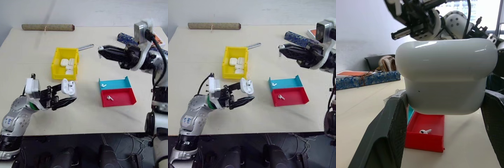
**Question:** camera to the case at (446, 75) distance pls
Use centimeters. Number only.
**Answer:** 8

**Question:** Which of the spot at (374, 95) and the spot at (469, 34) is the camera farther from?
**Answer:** spot at (374, 95)

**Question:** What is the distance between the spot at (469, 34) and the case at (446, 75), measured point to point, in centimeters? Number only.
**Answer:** 28

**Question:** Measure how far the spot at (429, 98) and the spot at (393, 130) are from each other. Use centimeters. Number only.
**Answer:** 3

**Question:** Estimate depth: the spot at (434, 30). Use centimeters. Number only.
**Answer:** 27

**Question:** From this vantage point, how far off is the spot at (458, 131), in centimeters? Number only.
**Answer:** 32

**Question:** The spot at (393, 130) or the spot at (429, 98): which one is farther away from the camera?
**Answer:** spot at (429, 98)

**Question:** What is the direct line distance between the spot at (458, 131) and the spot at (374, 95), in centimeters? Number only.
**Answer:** 38

